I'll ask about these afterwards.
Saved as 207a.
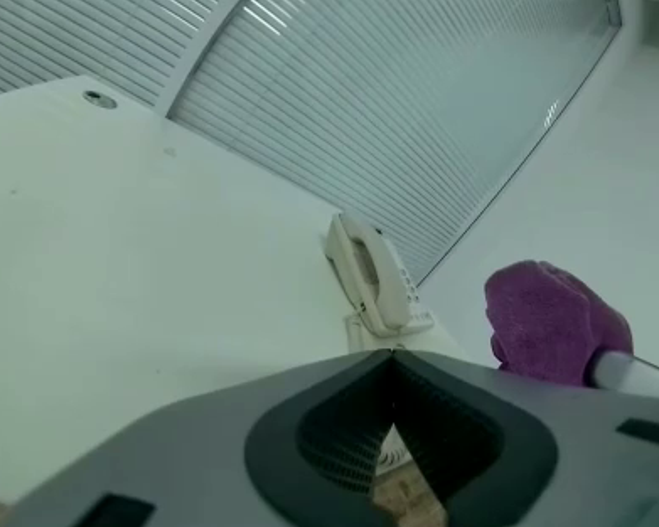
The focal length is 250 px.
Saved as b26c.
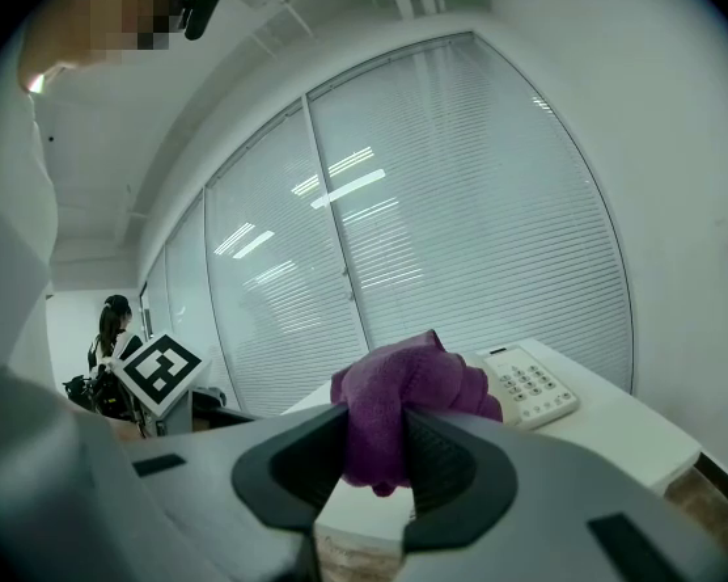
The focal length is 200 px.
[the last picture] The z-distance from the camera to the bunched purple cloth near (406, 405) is 0.09m.
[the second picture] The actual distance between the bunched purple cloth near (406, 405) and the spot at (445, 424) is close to 0.03m.
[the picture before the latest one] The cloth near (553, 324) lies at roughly 0.09m from the camera.
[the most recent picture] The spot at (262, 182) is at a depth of 1.07m.
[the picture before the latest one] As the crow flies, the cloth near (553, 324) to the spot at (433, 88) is 0.74m.
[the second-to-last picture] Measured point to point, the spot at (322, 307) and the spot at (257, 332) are 0.11m apart.
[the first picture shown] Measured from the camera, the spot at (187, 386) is 0.17m away.
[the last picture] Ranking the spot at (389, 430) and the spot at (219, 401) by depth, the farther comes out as the spot at (219, 401).
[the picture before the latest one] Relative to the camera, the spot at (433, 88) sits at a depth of 0.58m.
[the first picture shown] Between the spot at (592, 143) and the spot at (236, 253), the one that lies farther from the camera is the spot at (592, 143).
